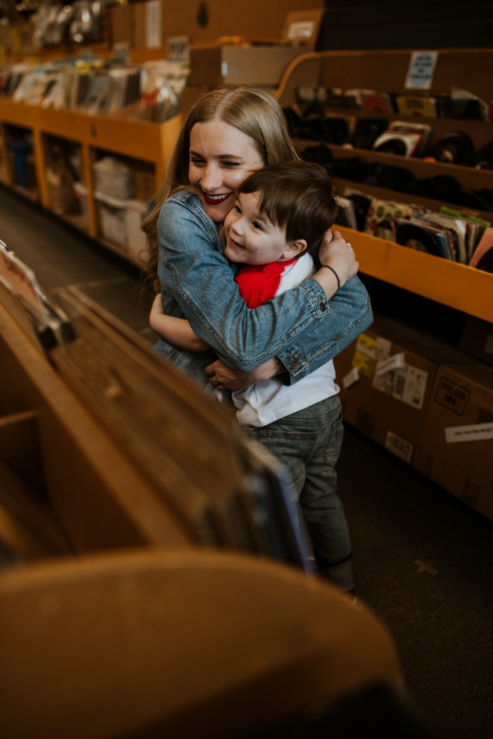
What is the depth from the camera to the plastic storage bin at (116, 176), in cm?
373.6
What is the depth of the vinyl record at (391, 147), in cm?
221.5
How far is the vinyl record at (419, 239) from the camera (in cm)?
172.8
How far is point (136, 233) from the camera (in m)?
3.60
